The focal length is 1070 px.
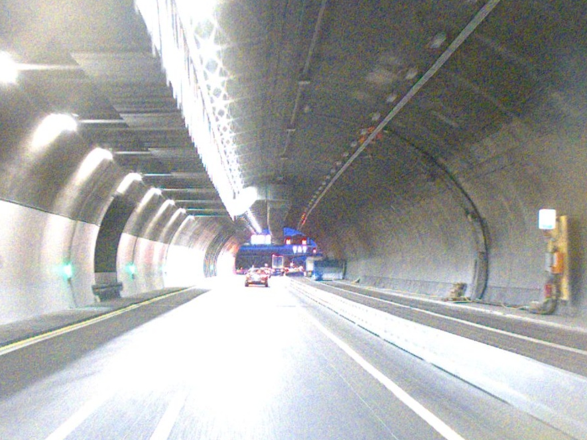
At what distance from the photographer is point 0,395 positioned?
12523 millimetres

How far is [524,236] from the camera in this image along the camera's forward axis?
4077 centimetres

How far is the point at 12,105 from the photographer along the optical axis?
22707 millimetres

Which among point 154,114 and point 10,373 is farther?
point 154,114

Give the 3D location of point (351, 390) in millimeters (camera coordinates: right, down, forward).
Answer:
(741, 2053, 13466)

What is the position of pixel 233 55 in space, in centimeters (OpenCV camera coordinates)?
(-184, -481, 3299)

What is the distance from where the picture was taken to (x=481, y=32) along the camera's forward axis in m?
28.0

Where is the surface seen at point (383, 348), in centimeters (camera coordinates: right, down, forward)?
(172, 235, 2043)

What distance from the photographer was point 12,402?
11999 millimetres

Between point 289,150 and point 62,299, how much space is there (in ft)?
99.7

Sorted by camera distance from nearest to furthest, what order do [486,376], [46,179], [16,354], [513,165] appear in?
[486,376], [16,354], [46,179], [513,165]

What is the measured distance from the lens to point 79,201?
36421 mm

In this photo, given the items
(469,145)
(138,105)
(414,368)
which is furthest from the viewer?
(469,145)

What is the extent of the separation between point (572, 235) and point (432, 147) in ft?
38.2

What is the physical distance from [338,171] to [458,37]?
136ft

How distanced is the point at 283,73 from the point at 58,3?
75.0ft

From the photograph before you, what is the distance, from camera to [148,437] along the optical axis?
955cm

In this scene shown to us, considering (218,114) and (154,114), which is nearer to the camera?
(154,114)

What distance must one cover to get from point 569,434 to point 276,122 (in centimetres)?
4221

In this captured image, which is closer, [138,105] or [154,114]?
[138,105]

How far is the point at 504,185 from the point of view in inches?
1596

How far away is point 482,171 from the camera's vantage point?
42.0 m

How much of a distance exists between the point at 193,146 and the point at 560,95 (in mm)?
11545
